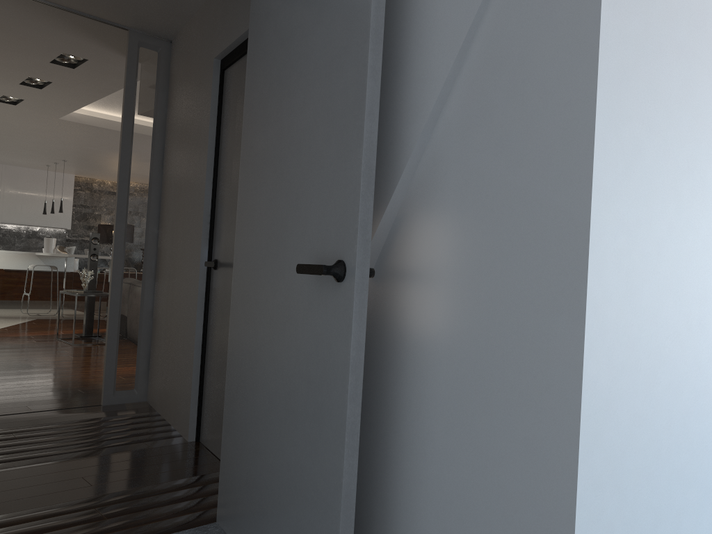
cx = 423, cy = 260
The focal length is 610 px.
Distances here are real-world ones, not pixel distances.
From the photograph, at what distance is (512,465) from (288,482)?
0.79 meters

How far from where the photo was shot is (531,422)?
1.26 metres

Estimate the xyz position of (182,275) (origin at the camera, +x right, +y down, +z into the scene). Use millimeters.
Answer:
(-1425, 87, 3620)

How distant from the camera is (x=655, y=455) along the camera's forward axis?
1310mm

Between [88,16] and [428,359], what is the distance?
11.9 ft

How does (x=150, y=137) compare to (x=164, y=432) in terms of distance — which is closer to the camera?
(x=164, y=432)

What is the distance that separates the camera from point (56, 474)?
8.83 feet

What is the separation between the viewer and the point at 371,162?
1.57 meters

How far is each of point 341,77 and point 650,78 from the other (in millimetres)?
818

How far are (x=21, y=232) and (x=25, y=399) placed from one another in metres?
8.64

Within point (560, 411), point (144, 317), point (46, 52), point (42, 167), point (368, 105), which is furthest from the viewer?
point (42, 167)

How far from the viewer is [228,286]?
3.08 meters

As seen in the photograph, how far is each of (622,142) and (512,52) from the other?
34cm

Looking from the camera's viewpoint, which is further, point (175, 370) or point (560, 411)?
point (175, 370)

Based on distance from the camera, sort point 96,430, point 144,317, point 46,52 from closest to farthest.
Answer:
1. point 96,430
2. point 144,317
3. point 46,52

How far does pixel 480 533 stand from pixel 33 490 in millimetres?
2082

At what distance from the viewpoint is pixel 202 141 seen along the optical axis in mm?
3441

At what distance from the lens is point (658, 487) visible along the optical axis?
132 centimetres

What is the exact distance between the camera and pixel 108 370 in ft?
13.2

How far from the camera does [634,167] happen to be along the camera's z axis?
49.3 inches

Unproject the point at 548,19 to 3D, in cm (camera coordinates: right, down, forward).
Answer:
(27, -51, 130)

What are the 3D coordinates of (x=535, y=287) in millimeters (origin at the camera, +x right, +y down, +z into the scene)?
(234, 56, 1280)

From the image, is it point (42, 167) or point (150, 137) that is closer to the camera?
point (150, 137)
